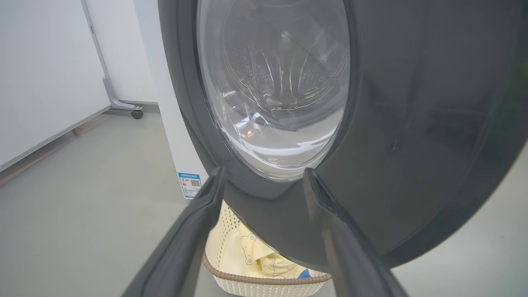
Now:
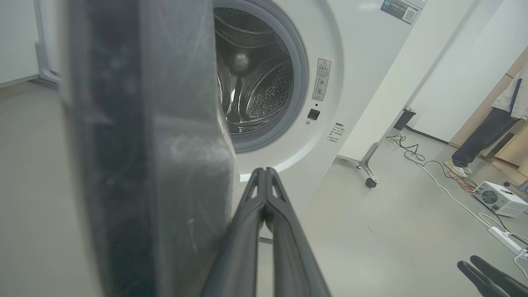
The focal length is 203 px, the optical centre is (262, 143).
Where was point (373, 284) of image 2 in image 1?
[484, 247]
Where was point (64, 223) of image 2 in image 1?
[162, 214]
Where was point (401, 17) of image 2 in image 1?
out of view
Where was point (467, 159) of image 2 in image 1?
out of view
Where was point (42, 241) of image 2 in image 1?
[148, 231]
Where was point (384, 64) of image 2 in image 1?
out of view
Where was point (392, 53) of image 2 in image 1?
out of view
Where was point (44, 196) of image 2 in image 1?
[142, 194]
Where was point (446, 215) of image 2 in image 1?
out of view
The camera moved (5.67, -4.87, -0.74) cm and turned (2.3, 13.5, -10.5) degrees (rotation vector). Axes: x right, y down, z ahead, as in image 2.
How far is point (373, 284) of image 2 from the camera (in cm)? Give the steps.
In image 1: (484, 247)
Lens distortion: too large to triangulate
Depth ≈ 66.2 cm
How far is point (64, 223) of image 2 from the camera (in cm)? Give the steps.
In image 1: (162, 214)
Lens distortion: too large to triangulate
Depth ≈ 53.0 cm
